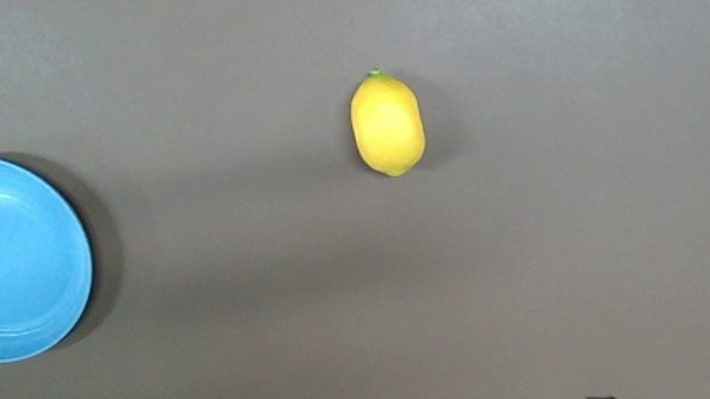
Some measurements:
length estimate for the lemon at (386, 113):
9.2 cm
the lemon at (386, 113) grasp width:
5.7 cm
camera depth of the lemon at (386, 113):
53.7 cm
